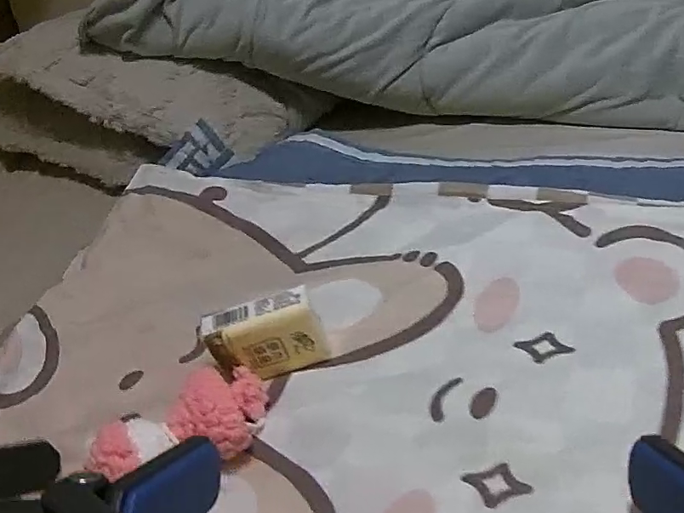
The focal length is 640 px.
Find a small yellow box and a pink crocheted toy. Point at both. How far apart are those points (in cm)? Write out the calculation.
Small yellow box: pixel (276, 333), depth ≈ 39.4 cm
Pink crocheted toy: pixel (219, 409), depth ≈ 34.8 cm
Difference across the image ≈ 4.8 cm
Depth difference = 39.4 − 34.8 = 4.6 cm
Straight-line distance = √(difference across the image² + depth difference²) = √(4.8² + 4.6²) = 6.6 cm
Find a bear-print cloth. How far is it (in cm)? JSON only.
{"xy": [512, 337], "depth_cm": 40.3}
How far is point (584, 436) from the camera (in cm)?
33.8
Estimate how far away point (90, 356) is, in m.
0.444
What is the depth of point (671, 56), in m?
0.595
